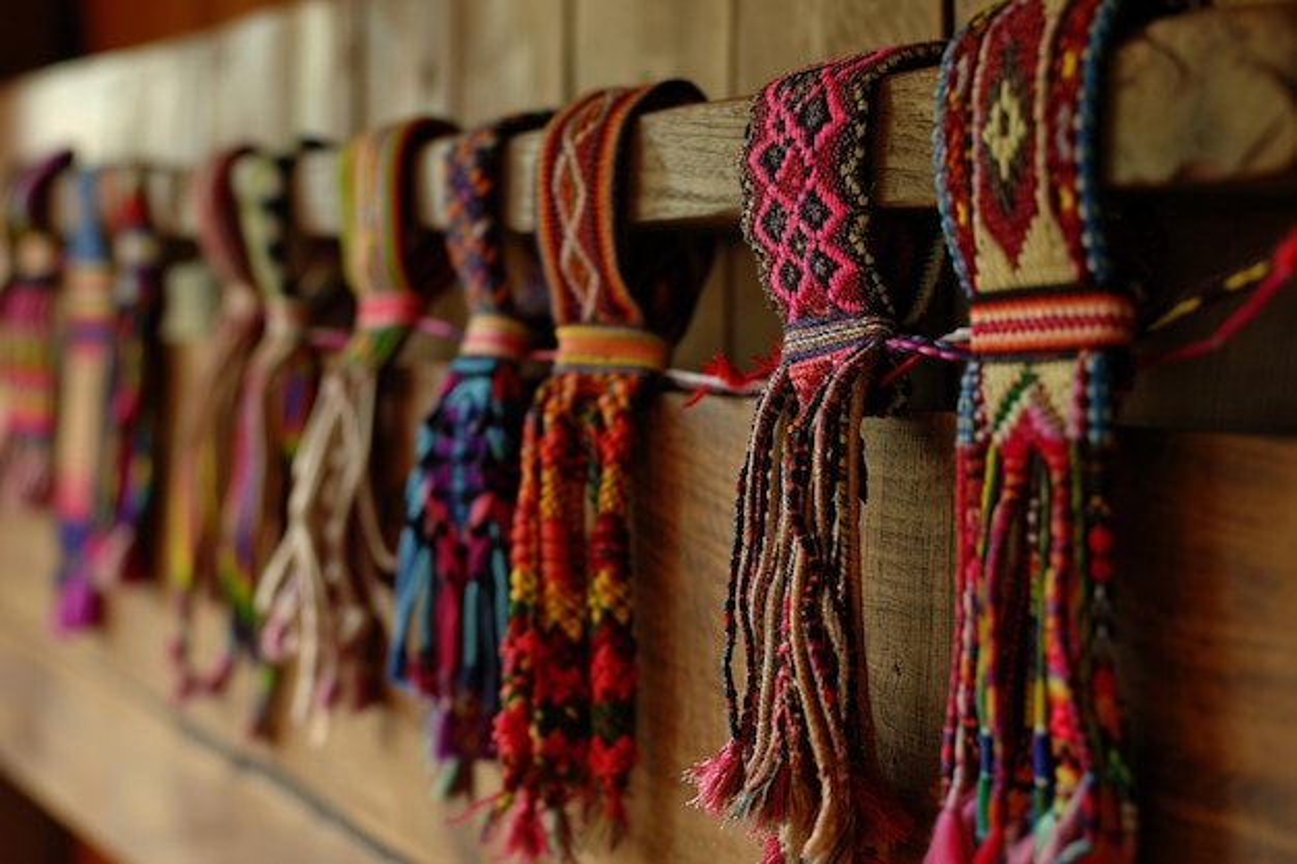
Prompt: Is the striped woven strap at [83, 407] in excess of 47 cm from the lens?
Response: yes

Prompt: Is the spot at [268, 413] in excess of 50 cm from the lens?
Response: yes

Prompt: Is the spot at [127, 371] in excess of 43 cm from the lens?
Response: yes

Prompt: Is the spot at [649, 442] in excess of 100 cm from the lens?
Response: no

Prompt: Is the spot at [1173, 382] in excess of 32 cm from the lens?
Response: yes

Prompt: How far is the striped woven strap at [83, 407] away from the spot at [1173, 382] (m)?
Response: Approximately 0.602 m.

